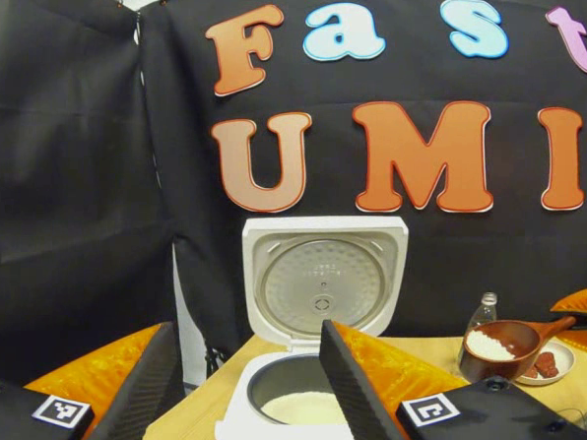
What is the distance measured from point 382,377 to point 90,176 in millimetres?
920

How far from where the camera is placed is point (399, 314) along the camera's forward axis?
856 millimetres

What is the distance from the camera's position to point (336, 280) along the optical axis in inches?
19.25

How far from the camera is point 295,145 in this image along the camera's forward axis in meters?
0.899

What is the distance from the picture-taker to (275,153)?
3.079 ft

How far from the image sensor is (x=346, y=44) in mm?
788

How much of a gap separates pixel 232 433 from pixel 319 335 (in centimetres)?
28.4

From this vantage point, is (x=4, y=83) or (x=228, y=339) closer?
(x=4, y=83)

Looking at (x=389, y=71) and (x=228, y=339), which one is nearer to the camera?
(x=389, y=71)

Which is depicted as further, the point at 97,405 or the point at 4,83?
the point at 4,83

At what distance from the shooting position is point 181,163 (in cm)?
108.9

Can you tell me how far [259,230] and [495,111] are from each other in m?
0.712

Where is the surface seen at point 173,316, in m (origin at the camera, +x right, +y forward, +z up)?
(-0.477, 1.174, -0.462)

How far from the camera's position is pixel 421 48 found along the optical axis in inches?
27.87

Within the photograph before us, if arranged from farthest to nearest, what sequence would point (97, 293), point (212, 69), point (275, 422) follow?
point (212, 69)
point (97, 293)
point (275, 422)

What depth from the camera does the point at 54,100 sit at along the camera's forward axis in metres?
0.619

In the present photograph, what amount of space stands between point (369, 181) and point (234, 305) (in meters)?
0.757

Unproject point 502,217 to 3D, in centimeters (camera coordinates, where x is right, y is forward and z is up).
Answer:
(56.3, 70.6, -0.2)

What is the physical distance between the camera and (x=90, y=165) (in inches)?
29.86

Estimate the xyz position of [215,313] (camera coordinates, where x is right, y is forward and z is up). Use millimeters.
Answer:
(-305, 1200, -437)

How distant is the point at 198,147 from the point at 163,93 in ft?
0.981

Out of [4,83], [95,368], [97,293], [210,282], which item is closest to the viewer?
[95,368]

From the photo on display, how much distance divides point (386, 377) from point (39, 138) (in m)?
0.869
